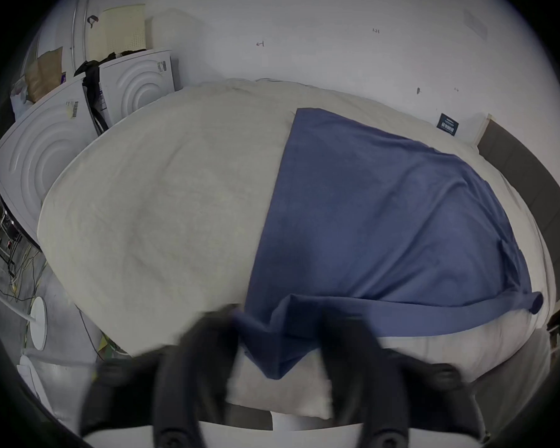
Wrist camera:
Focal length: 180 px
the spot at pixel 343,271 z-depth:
14.9 centimeters
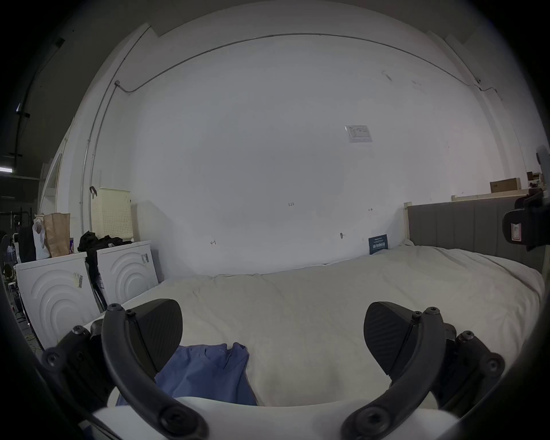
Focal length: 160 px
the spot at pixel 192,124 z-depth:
122.6 centimeters
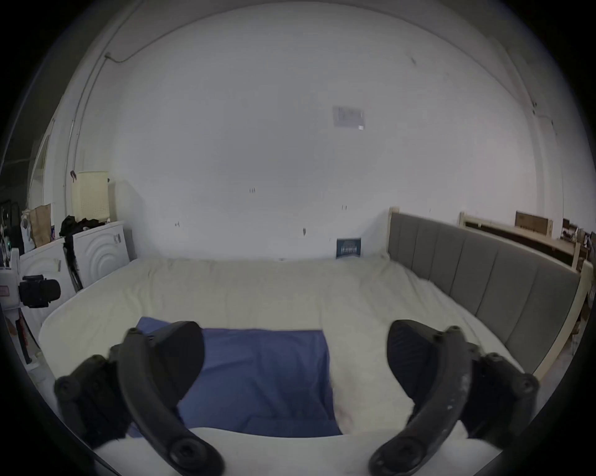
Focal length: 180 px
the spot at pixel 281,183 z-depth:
110.8 centimeters
